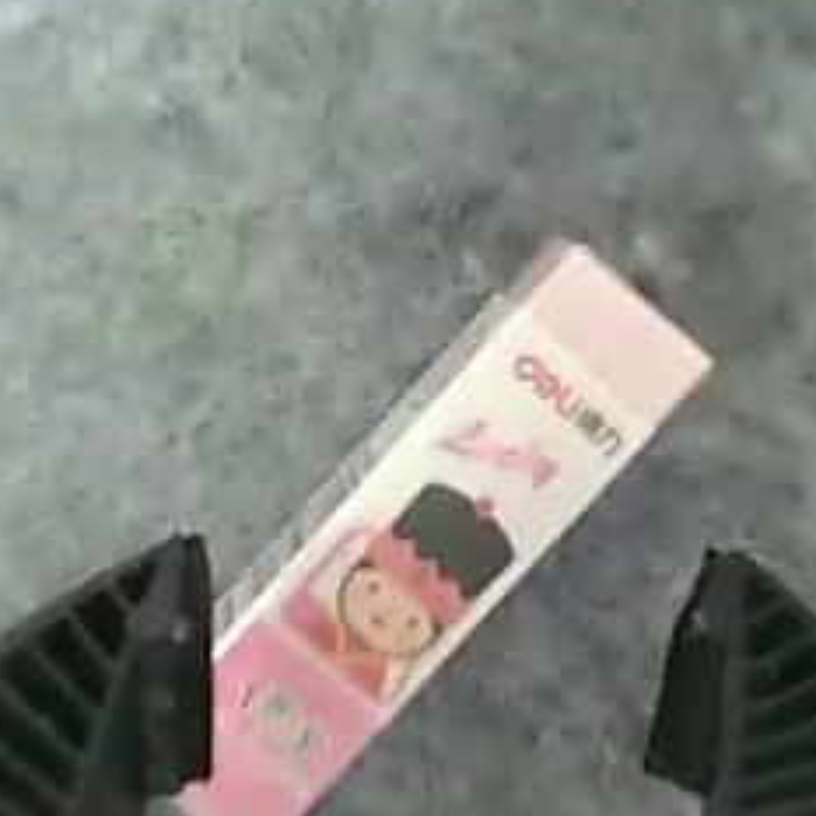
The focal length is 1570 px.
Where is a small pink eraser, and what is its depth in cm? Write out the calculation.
Pixel: (488, 464)
Edges: (175, 804), (639, 293)
Size in pixels = √((639 − 175)² + (804 − 293)²) = 690 px
Real size ≈ 5.8 cm
Distance = focal length × real size ÷ size in pixels = 1570 × 5.8 ÷ 690 = 13.2 cm
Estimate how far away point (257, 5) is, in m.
0.144
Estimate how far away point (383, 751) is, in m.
0.149
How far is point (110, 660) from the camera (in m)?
0.116
